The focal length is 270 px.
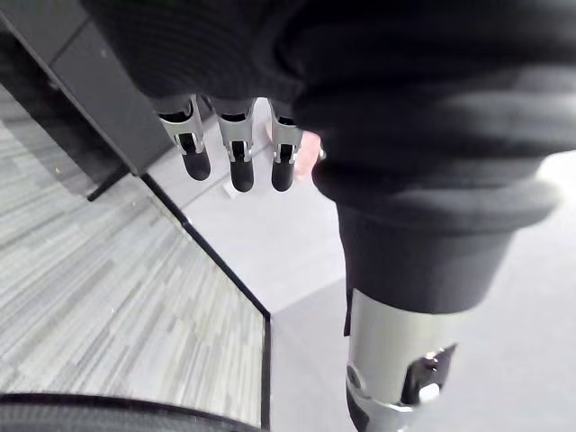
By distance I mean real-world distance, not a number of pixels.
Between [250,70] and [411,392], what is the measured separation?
0.366ft

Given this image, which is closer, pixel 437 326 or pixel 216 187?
pixel 437 326

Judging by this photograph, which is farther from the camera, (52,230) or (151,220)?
(151,220)

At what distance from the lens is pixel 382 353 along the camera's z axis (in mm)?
89

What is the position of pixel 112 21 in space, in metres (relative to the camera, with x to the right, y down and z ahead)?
(-0.042, -0.046, 0.061)

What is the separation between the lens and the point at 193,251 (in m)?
1.443

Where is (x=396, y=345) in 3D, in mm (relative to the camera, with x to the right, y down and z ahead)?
(32, 38, 85)

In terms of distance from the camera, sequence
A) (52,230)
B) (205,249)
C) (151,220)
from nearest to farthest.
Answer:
(52,230) < (151,220) < (205,249)

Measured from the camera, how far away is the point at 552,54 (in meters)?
0.039

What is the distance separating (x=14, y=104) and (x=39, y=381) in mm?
931

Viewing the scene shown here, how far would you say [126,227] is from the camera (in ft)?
3.603

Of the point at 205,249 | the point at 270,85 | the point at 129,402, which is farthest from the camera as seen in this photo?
the point at 205,249

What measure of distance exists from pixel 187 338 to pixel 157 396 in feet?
0.831

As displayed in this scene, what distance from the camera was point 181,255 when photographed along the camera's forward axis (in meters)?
1.333

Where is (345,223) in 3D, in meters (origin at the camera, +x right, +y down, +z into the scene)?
(0.011, 0.000, 0.063)

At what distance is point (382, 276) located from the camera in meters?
0.075

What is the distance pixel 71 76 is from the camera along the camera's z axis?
2.629 ft

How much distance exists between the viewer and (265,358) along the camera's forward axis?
1.504 metres

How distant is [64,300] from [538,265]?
166.0cm

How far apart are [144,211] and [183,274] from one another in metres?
0.342

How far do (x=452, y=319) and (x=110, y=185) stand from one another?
3.746 feet

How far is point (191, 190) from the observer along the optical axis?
4.722 feet
